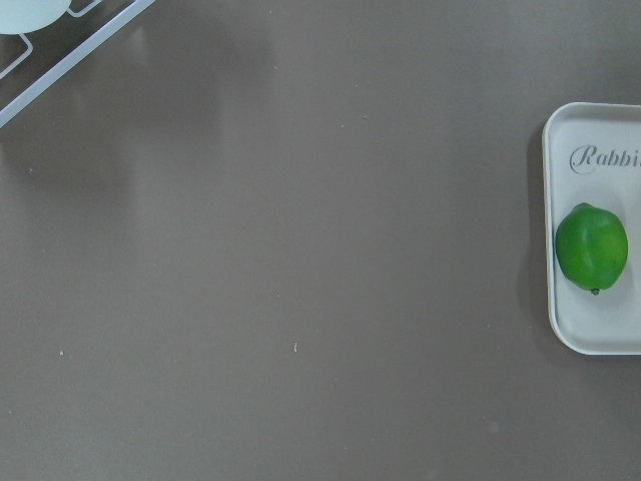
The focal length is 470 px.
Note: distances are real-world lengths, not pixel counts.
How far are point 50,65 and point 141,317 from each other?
230 mm

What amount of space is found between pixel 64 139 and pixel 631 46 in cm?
52.2

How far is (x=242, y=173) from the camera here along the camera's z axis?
1.313ft

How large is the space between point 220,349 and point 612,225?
0.328 meters

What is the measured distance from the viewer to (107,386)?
0.374 metres

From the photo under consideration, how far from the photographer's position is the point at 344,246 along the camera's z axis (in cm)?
39.9

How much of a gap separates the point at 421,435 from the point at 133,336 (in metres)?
0.250

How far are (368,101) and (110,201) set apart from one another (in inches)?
9.35

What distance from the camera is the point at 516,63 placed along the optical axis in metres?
0.428

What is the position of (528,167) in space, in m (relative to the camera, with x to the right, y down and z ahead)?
(0.186, -0.068, 0.417)

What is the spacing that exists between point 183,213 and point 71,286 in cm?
10.7

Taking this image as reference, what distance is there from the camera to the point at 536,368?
0.398m

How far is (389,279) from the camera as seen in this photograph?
0.398 meters

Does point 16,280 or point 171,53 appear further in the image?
point 171,53

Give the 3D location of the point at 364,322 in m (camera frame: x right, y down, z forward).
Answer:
(0.036, 0.066, 0.393)

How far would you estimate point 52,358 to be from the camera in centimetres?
37.4

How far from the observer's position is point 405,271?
1.312 ft

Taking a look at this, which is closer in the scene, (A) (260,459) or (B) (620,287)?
(A) (260,459)

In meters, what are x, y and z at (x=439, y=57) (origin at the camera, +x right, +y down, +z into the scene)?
(0.107, -0.169, 0.423)

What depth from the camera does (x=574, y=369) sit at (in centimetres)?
40.0

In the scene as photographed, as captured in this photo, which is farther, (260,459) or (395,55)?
(395,55)
